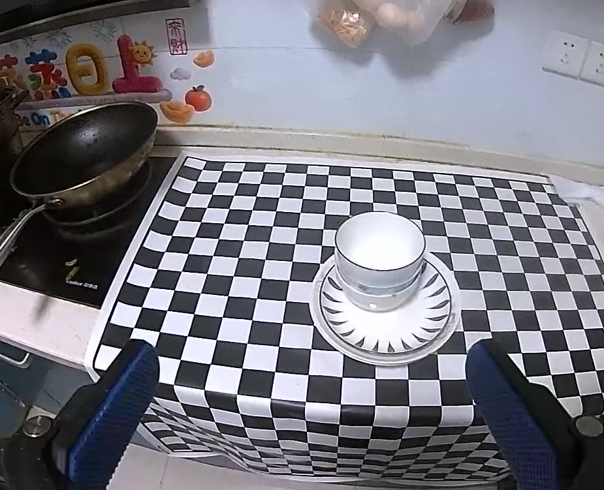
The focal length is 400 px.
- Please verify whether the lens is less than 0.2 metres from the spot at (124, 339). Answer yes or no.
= no
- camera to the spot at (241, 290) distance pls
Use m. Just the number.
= 0.594
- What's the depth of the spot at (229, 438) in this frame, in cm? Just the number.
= 56.4
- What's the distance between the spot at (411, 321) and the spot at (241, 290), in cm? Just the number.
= 25.3
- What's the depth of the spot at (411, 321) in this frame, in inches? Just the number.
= 20.5
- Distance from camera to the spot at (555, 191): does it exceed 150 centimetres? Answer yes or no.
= no
